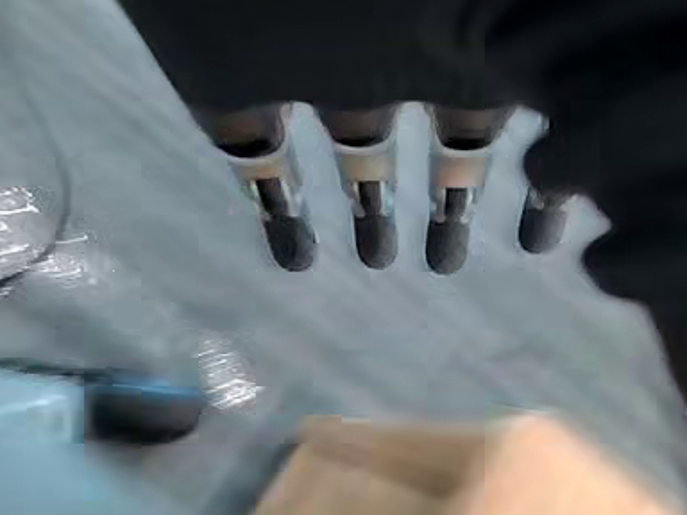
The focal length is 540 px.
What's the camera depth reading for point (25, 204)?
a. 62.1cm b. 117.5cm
a
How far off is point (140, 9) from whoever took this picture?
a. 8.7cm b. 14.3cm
a
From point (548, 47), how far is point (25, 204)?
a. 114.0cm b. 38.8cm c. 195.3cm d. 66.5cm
d
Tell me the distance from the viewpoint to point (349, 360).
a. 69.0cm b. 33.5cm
a
